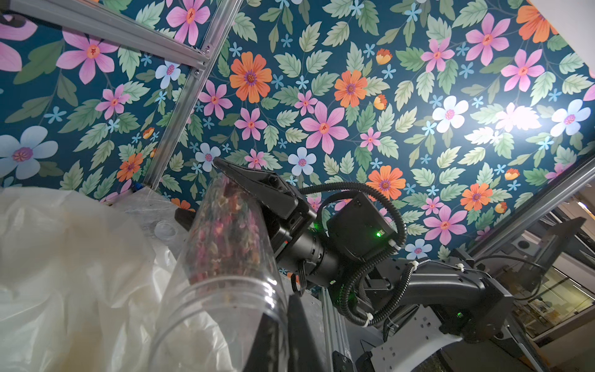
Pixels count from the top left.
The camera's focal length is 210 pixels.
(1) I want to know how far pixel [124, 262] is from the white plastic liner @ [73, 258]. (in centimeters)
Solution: 4.4 cm
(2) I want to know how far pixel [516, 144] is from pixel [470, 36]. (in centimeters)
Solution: 32.1 cm
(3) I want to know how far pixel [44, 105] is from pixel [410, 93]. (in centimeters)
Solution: 73.7 cm
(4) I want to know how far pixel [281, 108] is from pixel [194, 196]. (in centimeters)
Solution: 40.9 cm
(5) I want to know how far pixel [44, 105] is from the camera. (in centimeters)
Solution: 29.4 cm
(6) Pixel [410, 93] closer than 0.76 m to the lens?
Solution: Yep
